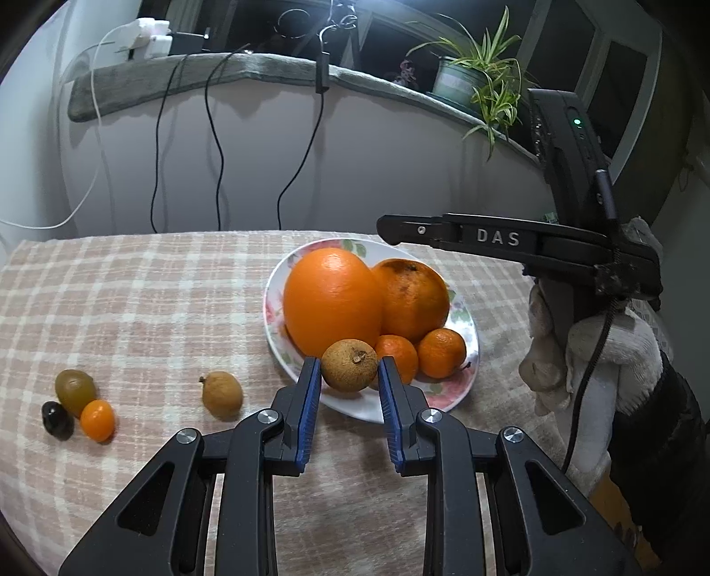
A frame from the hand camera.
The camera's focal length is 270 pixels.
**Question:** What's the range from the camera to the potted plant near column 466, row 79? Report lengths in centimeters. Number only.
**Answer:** 38.9

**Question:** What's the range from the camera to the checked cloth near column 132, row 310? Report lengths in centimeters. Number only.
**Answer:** 17.3

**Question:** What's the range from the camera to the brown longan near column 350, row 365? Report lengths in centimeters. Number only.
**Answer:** 11.4

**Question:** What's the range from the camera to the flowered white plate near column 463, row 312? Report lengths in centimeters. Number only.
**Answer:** 23.7

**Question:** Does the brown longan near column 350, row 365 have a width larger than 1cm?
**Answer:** yes

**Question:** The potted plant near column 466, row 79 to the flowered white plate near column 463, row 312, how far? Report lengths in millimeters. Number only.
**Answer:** 498

